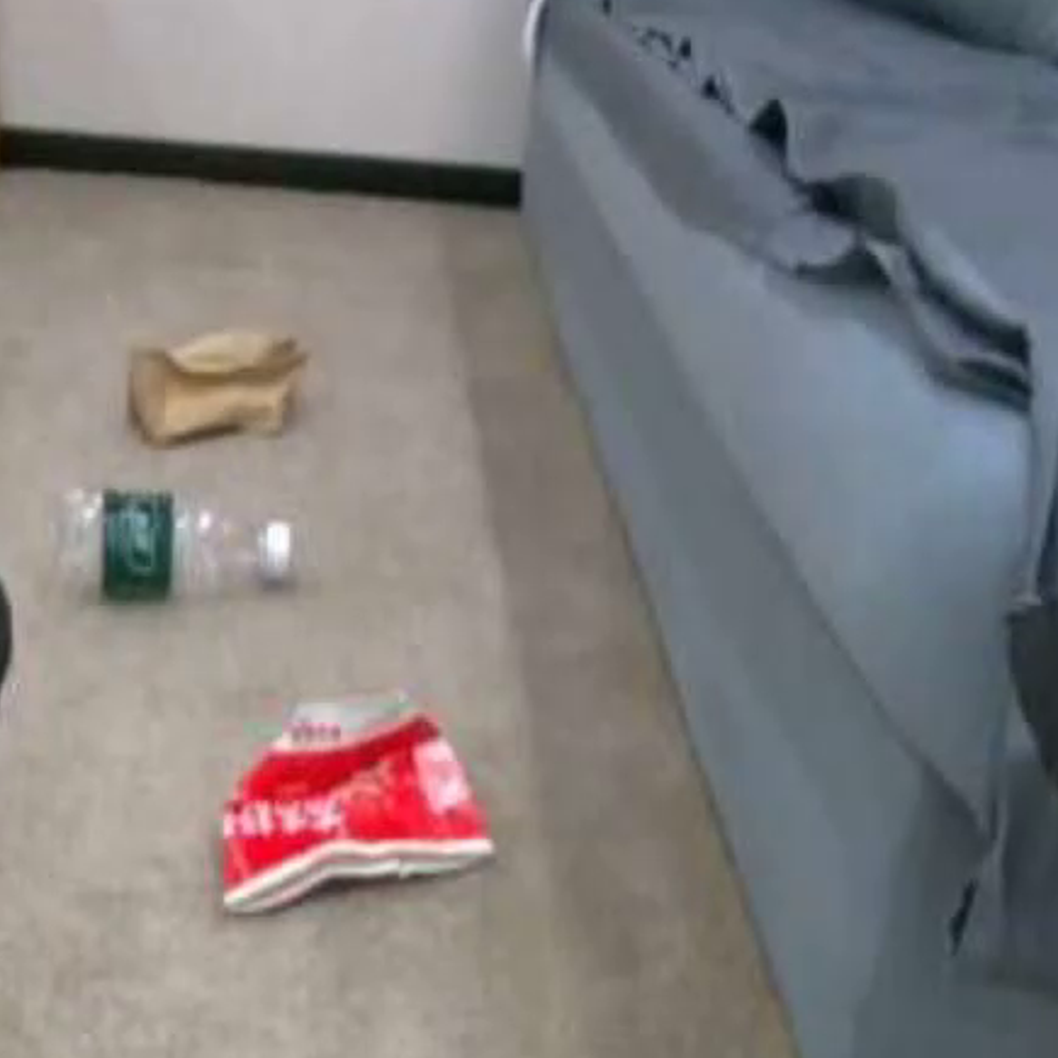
(1) Longest visible extent of the red wrapper? Round it. Tell me briefly.
Solution: 16 cm end to end.
(2) The red wrapper or the crumpled brown paper bag: which one is farther away from the camera? Tell me briefly.
Solution: The crumpled brown paper bag, I'd say.
(3) The red wrapper is how far from the green label? Round it. Tell me briefly.
Solution: 28 cm or so.
(4) What's the z-distance of the green label from the camera? Round it. Tell me briefly.
Solution: Approximately 91 cm.
